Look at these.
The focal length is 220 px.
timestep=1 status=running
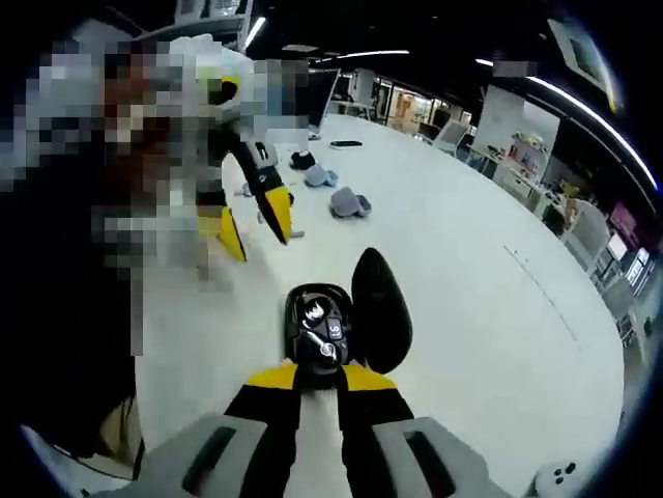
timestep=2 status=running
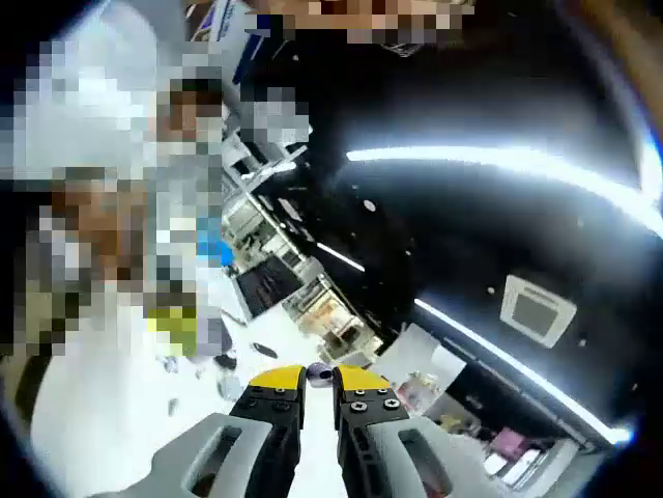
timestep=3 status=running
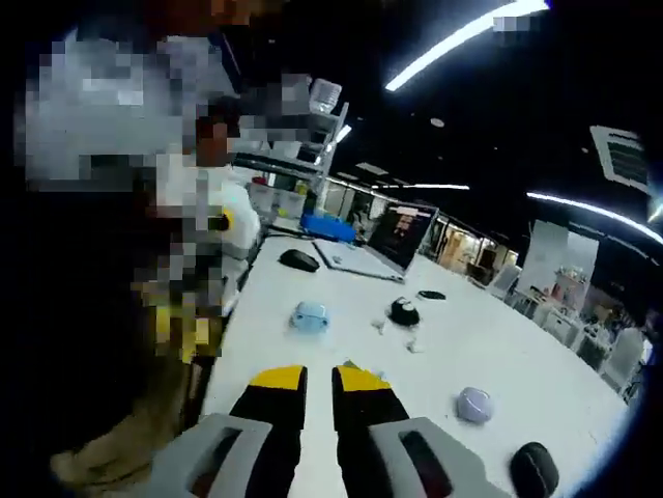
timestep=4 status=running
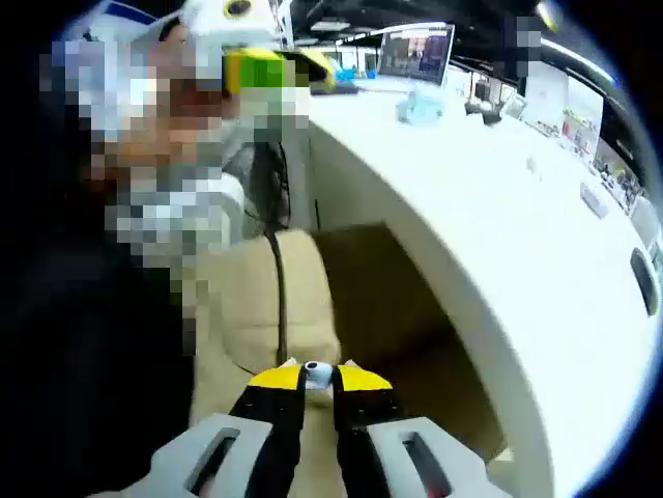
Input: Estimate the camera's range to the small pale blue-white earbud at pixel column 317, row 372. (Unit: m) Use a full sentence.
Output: In this image, the depth of the small pale blue-white earbud at pixel column 317, row 372 is roughly 0.108 m.
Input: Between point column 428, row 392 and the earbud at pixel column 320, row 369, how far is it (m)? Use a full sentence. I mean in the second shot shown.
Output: The 3D distance between the earbud at pixel column 320, row 369 and point column 428, row 392 comes to 4.090 m.
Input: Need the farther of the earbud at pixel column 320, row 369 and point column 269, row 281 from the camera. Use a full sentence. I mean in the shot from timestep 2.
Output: As for the earbud at pixel column 320, row 369 and point column 269, row 281, the farther away is point column 269, row 281.
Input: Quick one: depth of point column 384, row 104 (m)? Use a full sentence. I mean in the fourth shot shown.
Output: Point column 384, row 104 has a depth from the camera of 0.253 m.
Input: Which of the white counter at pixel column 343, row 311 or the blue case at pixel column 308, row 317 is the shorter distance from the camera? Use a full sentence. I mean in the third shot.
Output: Looking at the white counter at pixel column 343, row 311 and the blue case at pixel column 308, row 317, what sits nearer the lens is the blue case.
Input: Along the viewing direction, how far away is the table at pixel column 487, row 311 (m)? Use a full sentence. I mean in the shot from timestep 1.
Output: The camera depth at the table at pixel column 487, row 311 is 0.209 m.
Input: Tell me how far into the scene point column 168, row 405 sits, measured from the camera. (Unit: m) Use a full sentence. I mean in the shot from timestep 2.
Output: The depth of point column 168, row 405 is 0.182 m.
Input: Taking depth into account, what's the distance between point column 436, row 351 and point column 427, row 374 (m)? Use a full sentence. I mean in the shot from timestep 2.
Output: A straight line from point column 436, row 351 to point column 427, row 374 would be 0.520 m long.
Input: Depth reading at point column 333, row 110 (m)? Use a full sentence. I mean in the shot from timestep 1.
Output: Judging by eye, point column 333, row 110 is 4.521 m from the camera.
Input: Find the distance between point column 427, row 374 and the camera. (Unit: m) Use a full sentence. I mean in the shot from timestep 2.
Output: Point column 427, row 374 lies at roughly 3.304 m from the camera.
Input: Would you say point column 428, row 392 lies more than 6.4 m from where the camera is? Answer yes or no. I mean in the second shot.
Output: no
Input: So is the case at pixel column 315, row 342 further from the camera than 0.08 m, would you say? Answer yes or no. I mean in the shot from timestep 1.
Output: yes
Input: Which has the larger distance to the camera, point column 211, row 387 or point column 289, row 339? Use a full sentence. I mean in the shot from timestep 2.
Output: For point column 211, row 387 versus point column 289, row 339, the deeper object is point column 289, row 339.
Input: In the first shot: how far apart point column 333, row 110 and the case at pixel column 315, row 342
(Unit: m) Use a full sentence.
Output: Point column 333, row 110 and the case at pixel column 315, row 342 sit about 5.834 m from each other.
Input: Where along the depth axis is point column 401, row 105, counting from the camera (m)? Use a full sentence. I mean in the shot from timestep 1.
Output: The distance between the lens and point column 401, row 105 is 3.985 m.
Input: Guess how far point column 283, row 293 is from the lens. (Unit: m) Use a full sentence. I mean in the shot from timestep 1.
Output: The estimated depth of point column 283, row 293 from the camera is 0.204 m.
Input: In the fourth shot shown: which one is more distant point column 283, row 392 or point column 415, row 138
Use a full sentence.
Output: Ranking point column 283, row 392 and point column 415, row 138 by depth, the farther comes out as point column 415, row 138.
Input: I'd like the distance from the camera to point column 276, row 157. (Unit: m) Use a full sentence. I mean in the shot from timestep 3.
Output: Seen from the camera, point column 276, row 157 lies at a depth of 1.859 m.
